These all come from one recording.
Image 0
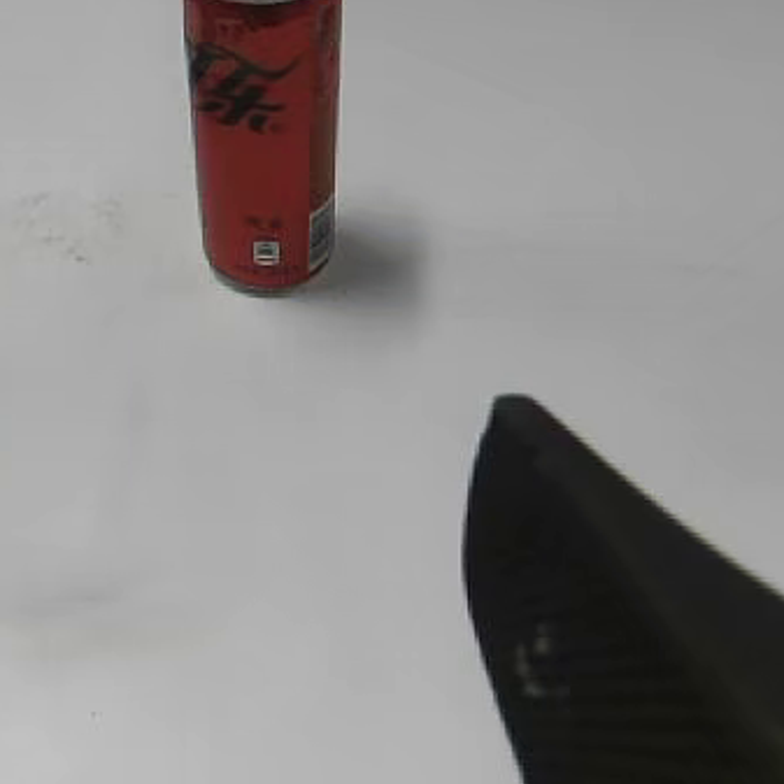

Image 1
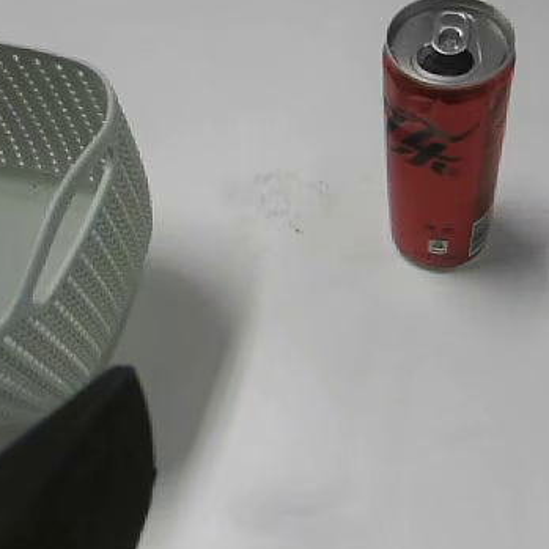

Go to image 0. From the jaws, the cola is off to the right as seen in the photo.
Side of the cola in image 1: right.
